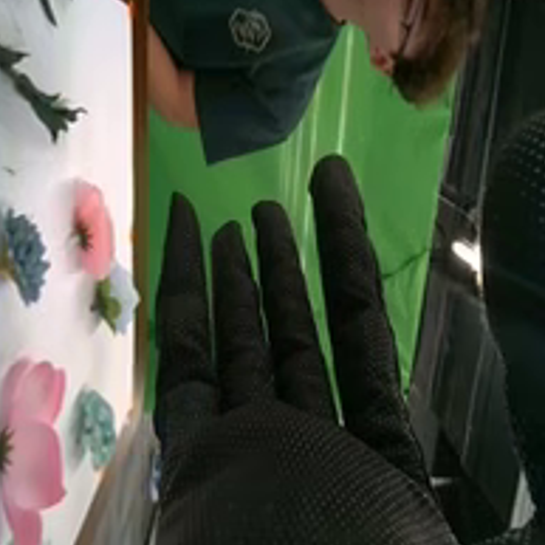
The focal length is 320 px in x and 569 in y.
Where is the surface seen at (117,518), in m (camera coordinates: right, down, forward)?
(-1.046, 0.931, 2.149)

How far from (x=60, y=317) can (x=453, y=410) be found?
235.9cm

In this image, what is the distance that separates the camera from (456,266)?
2.081m

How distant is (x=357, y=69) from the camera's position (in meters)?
1.251

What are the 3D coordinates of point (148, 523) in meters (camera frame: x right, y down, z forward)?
(-1.077, 1.226, 2.766)

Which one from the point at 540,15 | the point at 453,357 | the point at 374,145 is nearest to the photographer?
the point at 374,145

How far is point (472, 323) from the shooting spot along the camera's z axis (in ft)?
6.440

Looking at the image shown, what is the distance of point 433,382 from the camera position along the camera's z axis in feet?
7.468

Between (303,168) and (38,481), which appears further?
(303,168)

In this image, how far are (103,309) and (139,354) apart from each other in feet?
0.518

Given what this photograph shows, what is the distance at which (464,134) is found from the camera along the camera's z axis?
2067mm

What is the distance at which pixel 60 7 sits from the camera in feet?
0.782

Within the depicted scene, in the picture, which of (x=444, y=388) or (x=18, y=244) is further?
(x=444, y=388)

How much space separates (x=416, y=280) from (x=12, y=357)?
1.394 metres

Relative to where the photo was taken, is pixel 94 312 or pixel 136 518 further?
pixel 136 518

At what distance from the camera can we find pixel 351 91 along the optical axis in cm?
126.5

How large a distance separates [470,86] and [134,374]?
2.292 metres

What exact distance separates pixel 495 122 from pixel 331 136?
1.266 metres

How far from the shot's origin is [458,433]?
2062mm

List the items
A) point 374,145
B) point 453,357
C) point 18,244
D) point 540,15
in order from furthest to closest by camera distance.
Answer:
point 453,357, point 540,15, point 374,145, point 18,244

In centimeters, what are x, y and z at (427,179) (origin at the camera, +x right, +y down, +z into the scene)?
(63.3, -21.4, 128.7)

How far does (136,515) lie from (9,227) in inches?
106.91

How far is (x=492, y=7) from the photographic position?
1890mm
